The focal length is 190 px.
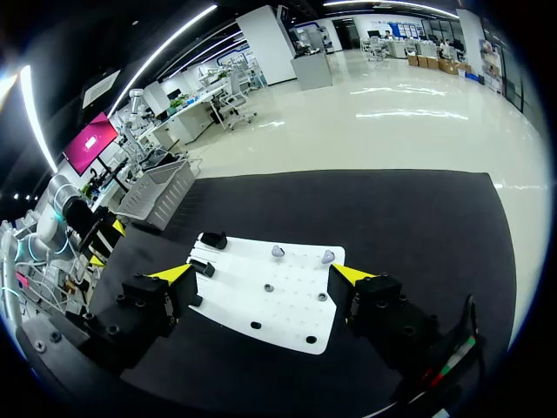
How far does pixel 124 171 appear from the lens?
5.579ft

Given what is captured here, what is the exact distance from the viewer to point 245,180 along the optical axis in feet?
1.533

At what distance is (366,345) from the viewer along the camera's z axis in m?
0.151

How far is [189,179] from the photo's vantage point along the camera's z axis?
55.9 cm

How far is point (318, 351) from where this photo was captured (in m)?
0.167

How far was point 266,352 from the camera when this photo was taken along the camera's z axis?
191mm

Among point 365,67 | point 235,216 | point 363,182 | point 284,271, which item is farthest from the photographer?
point 365,67

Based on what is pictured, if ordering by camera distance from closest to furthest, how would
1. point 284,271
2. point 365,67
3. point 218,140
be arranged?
point 284,271 < point 218,140 < point 365,67

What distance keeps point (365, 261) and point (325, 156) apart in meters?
1.558

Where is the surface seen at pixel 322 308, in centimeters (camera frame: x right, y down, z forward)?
(7.1, 13.8, 20.6)

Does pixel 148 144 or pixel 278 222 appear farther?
pixel 148 144

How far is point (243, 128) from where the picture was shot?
2.854m

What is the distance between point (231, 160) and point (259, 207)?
6.499 feet

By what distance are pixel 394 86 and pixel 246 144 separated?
2.904m

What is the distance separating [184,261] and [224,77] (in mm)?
5069

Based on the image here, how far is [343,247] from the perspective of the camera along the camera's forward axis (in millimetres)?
257

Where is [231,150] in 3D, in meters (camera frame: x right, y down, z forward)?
(-0.517, -0.740, 2.464)

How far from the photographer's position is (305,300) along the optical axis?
223 mm

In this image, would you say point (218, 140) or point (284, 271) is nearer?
point (284, 271)

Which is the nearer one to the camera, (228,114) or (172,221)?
(172,221)

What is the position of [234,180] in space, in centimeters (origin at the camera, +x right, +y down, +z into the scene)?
(-9.0, -6.1, 48.7)

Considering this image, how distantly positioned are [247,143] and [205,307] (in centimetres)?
237.2

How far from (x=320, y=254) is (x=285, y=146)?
1.881m
